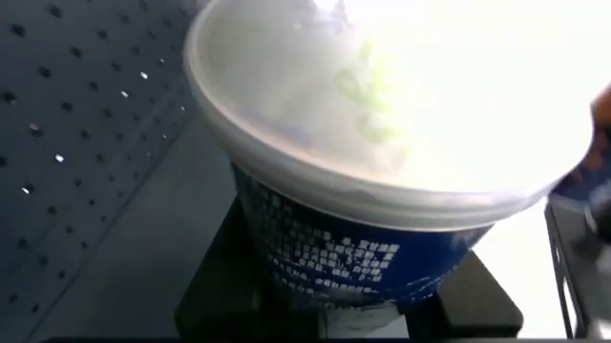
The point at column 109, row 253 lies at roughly 257 millimetres from the camera.
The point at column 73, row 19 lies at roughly 207 millimetres from the camera.
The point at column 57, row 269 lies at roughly 225 millimetres from the camera.
